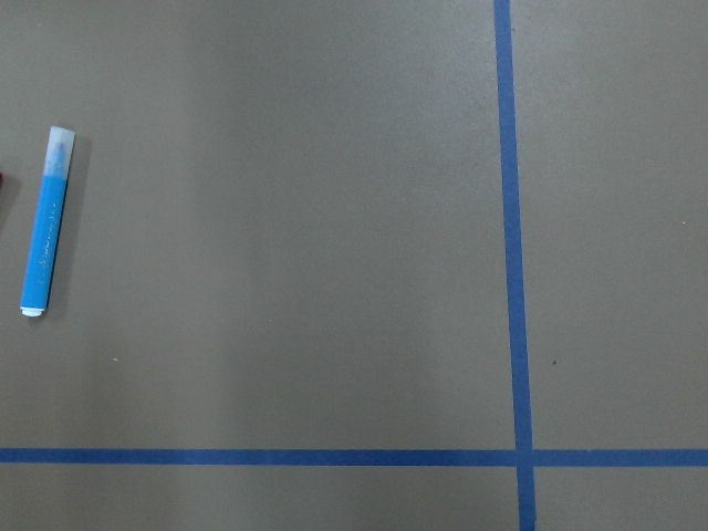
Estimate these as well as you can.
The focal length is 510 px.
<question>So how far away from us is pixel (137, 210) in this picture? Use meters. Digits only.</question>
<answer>0.358</answer>
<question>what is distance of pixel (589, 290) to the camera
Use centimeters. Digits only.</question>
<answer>31.4</answer>
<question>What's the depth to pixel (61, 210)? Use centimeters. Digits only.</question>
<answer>36.2</answer>
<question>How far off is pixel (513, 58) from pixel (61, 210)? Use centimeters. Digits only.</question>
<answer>32.8</answer>
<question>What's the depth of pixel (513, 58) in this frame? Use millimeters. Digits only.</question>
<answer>332</answer>
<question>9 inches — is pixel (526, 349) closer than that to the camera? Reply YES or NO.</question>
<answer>NO</answer>
